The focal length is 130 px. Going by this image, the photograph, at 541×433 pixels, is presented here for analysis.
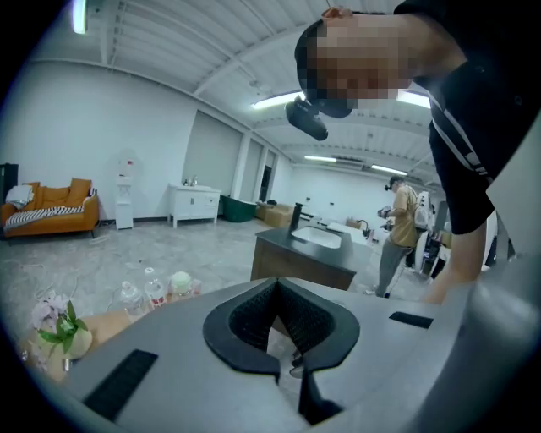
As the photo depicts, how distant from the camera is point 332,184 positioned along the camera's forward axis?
4835mm

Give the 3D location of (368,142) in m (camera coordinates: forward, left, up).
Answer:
(2.772, -2.631, 2.043)

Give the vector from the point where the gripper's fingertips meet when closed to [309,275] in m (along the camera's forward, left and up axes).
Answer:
(0.395, -0.147, -0.201)

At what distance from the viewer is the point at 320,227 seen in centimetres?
111.8

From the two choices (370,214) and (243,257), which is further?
(370,214)

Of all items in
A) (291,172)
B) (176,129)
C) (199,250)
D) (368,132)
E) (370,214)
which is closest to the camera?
(199,250)

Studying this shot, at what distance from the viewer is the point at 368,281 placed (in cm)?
162.2

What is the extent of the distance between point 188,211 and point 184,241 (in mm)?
779

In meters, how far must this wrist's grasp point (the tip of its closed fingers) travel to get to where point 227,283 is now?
1.332

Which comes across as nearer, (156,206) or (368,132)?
(156,206)

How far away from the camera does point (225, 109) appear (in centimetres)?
246.3

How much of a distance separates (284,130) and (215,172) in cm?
241.1

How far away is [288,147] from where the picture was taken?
15.073 ft

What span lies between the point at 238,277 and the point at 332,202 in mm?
4694

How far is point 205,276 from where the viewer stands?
118.0 centimetres

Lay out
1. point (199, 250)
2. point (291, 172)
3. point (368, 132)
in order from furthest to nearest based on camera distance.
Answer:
point (291, 172)
point (368, 132)
point (199, 250)

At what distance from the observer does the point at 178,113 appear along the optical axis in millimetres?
1840

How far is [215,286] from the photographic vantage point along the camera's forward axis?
109.3 centimetres

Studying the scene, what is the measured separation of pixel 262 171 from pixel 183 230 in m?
3.351

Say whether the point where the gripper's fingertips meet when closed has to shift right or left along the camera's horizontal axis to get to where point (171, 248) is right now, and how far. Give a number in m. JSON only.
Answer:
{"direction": "left", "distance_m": 1.420}

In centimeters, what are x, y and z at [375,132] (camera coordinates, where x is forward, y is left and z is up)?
(222.7, -244.4, 199.9)

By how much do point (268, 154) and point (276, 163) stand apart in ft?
1.680

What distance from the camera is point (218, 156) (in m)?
3.108

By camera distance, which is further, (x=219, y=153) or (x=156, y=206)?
(x=219, y=153)

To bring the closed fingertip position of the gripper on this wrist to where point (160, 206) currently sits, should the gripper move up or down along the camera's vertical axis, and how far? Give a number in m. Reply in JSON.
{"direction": "up", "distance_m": 0.242}

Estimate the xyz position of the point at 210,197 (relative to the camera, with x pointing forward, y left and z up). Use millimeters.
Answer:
(2622, 1391, 405)

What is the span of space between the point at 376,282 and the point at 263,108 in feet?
13.972
